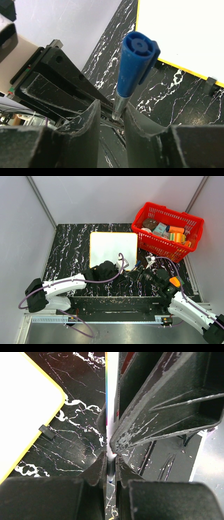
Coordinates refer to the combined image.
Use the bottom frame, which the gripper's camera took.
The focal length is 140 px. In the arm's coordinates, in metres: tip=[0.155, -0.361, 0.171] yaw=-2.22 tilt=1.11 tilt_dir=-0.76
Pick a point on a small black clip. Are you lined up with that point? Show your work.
Small black clip: at (47, 432)
Where the gripper would land if it went straight down: (110, 454)
Gap right in the picture ~ -0.096 m
Gap up in the picture ~ 0.052 m
Picture right, in the arm's axes = (cos(yaw), sin(yaw)) = (cos(-2.22), sin(-2.22)) = (-0.605, -0.797)
Picture up, in the arm's axes = (-sin(yaw), cos(yaw)) = (0.797, -0.605)
Move = gap right * picture right + gap up * picture up = -0.096 * (-0.605, -0.797) + 0.052 * (0.797, -0.605) = (0.100, 0.045) m
Goal = tip + move = (0.155, -0.361) + (0.100, 0.045) = (0.255, -0.316) m
Length of the move = sqrt(0.100**2 + 0.045**2) = 0.110 m
Lined up (within 0.02 m)? 0.110 >= 0.02, so no
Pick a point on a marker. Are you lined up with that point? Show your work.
Marker: at (112, 404)
Where the gripper would land if it went straight down: (110, 454)
Gap right in the picture ~ -0.012 m
Gap up in the picture ~ 0.031 m
Picture right, in the arm's axes = (cos(yaw), sin(yaw)) = (cos(-2.22), sin(-2.22)) = (-0.605, -0.797)
Picture up, in the arm's axes = (-sin(yaw), cos(yaw)) = (0.797, -0.605)
Move = gap right * picture right + gap up * picture up = -0.012 * (-0.605, -0.797) + 0.031 * (0.797, -0.605) = (0.032, -0.009) m
Goal = tip + move = (0.155, -0.361) + (0.032, -0.009) = (0.187, -0.370) m
Length of the move = sqrt(0.032**2 + (-0.009)**2) = 0.033 m
Lined up (within 0.02 m)? 0.033 >= 0.02, so no
